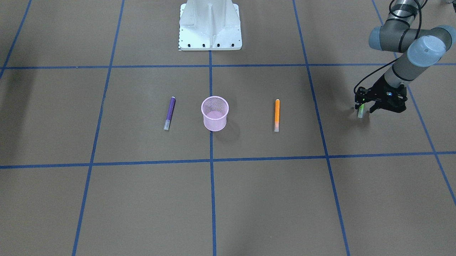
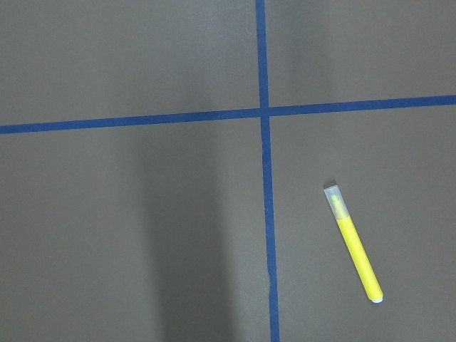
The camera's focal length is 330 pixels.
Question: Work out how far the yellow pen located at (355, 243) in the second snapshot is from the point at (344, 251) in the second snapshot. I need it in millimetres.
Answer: 16

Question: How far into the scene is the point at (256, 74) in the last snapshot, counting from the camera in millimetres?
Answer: 369

